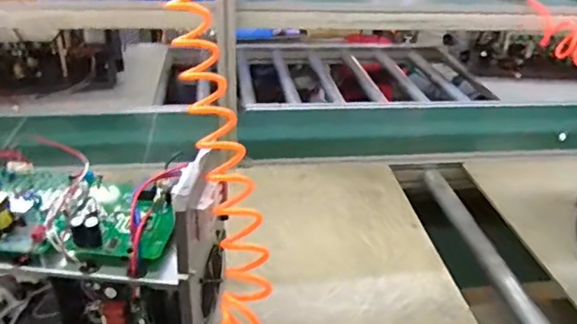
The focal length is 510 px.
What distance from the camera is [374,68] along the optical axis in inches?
89.23

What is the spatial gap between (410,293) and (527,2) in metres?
0.726

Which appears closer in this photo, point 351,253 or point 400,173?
point 351,253

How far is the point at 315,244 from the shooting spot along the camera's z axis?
3.265ft

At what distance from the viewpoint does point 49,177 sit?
783 mm

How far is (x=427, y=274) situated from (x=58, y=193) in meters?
0.648

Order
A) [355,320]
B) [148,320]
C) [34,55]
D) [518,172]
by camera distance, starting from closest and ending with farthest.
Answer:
[148,320]
[355,320]
[518,172]
[34,55]

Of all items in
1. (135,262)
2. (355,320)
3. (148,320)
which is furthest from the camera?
(355,320)

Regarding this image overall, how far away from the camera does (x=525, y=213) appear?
1119 mm

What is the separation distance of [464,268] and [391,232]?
0.828 metres

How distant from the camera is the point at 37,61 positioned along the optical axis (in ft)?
5.227

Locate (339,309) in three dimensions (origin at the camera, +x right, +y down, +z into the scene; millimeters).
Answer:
(88, 250, 869)

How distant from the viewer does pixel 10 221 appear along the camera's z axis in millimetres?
680

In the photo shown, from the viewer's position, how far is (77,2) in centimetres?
100.7

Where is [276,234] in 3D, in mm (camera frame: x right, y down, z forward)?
(-22, 140, 998)

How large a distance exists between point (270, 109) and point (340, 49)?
0.784 m

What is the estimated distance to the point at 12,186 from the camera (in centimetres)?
78.8

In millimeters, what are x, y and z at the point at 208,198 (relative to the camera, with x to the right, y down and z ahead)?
(-106, 48, 679)

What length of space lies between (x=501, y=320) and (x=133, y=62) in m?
1.331

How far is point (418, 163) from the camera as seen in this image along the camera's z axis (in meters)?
1.312

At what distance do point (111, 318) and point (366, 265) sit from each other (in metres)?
0.463

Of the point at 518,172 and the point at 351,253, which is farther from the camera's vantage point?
the point at 518,172

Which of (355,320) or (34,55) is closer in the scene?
(355,320)
